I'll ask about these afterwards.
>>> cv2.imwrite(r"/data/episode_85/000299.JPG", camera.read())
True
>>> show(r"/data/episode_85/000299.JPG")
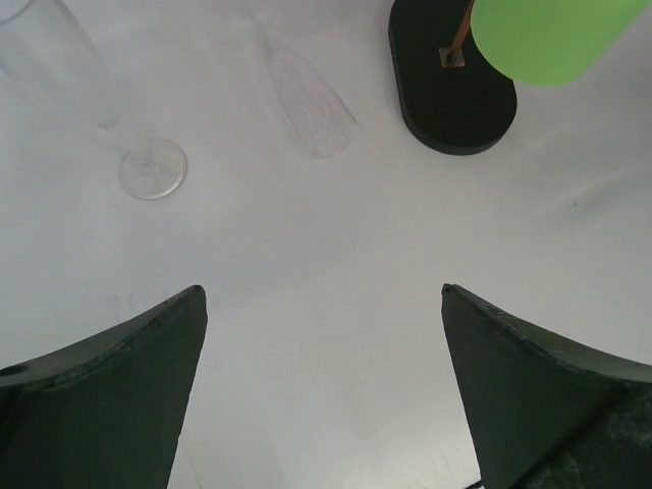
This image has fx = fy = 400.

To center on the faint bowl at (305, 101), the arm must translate left.
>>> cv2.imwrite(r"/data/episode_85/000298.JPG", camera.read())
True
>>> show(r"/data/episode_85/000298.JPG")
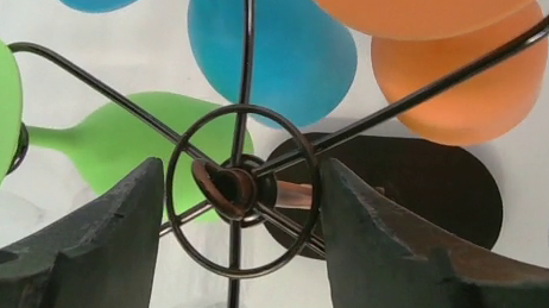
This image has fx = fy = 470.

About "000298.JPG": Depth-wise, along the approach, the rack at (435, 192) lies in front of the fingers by 0.121m.
